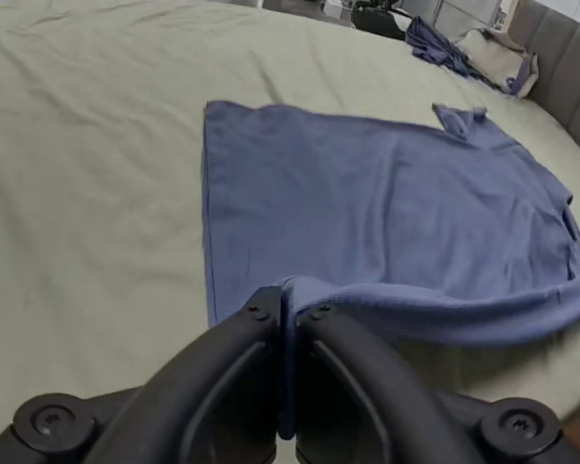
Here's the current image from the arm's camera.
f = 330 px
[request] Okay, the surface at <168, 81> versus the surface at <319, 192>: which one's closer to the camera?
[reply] the surface at <319, 192>
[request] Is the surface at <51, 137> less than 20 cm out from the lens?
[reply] no
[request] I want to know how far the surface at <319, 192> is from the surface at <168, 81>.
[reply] ~30.9 cm
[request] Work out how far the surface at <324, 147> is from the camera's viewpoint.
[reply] ~42.9 cm
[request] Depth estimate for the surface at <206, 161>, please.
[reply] ~35.9 cm
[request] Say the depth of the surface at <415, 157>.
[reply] ~46.7 cm
